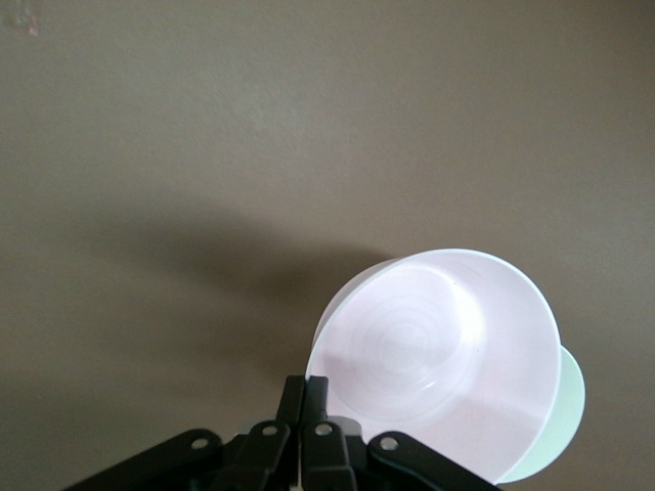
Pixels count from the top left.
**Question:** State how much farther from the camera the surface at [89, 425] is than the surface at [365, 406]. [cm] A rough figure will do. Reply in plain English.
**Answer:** About 8 centimeters.

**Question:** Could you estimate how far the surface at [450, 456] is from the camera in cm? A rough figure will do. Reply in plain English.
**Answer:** I'd estimate 19 centimeters.

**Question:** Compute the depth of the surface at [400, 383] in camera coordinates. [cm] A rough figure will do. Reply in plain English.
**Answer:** It's roughly 21 centimeters from the lens.

